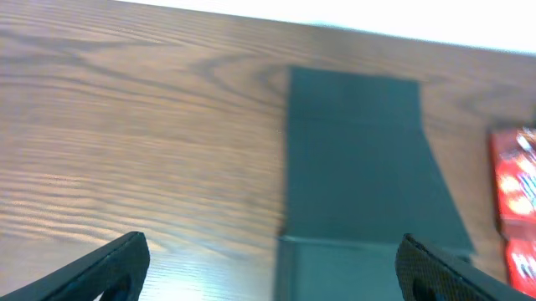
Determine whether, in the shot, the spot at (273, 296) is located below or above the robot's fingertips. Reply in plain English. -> In the shot, the spot at (273, 296) is below the robot's fingertips.
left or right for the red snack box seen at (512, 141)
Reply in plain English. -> In the photo, the red snack box seen at (512, 141) is found to the right of the gripper.
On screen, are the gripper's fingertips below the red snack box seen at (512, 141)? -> Yes.
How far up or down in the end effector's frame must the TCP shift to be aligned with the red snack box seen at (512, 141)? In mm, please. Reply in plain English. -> The up/down offset of the red snack box seen at (512, 141) from the tool axis, in the gripper's frame, is 75 mm down.
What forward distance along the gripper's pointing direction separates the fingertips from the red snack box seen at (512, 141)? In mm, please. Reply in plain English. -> The approach-axis offset between the TCP and the red snack box seen at (512, 141) is 259 mm.
